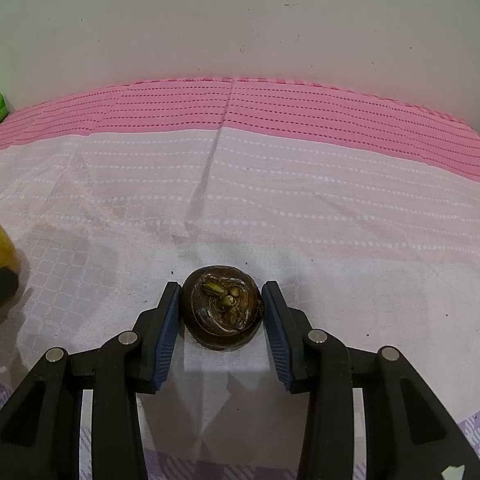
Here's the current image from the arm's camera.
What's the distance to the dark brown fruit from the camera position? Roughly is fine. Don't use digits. Ninety-five millimetres
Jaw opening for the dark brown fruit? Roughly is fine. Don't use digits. Thirty-three millimetres
